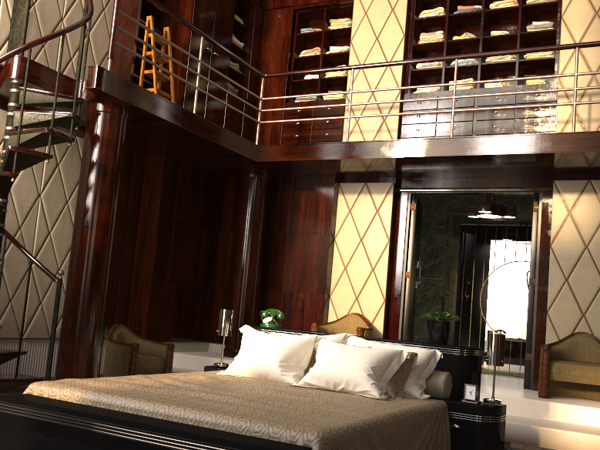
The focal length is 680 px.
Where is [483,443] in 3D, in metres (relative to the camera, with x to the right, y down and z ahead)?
(0.99, 1.18, 3.66)

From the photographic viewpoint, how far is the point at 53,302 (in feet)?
19.0

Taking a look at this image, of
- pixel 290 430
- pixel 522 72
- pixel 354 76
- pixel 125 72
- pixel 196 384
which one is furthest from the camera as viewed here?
pixel 354 76

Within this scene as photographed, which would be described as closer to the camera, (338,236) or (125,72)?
(125,72)

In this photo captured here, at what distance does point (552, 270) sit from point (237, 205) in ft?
10.9

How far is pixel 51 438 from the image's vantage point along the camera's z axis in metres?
2.55

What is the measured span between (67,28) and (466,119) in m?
3.75

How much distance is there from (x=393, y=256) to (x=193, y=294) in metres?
2.11

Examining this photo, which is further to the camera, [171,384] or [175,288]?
[175,288]

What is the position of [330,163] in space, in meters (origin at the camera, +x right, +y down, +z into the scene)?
(0.29, -0.58, 6.48)

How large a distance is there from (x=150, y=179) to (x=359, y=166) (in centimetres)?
205

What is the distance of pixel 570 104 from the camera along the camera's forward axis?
545 cm

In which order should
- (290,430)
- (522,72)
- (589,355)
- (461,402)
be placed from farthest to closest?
1. (522,72)
2. (589,355)
3. (461,402)
4. (290,430)

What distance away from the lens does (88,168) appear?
5037 millimetres

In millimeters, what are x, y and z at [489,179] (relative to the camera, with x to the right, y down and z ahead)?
(1796, -433, 6488)

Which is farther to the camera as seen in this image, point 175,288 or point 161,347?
point 175,288

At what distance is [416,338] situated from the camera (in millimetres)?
8070

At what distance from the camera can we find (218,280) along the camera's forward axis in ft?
24.4

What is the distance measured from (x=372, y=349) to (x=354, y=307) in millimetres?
3160

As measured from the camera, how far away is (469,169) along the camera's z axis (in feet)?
20.4

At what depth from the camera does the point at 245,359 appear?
3.84 m

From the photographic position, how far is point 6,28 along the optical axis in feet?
17.6

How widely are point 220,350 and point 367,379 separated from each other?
13.4ft
